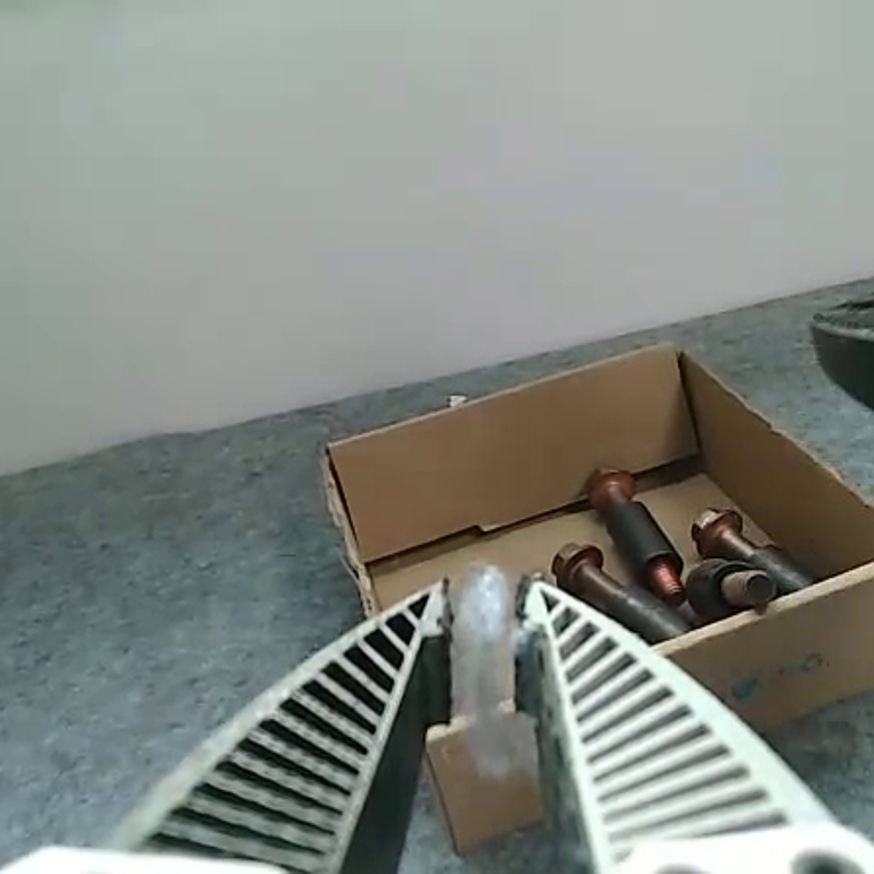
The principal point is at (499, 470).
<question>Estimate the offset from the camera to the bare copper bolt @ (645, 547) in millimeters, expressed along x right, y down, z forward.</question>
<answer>(53, 28, 319)</answer>
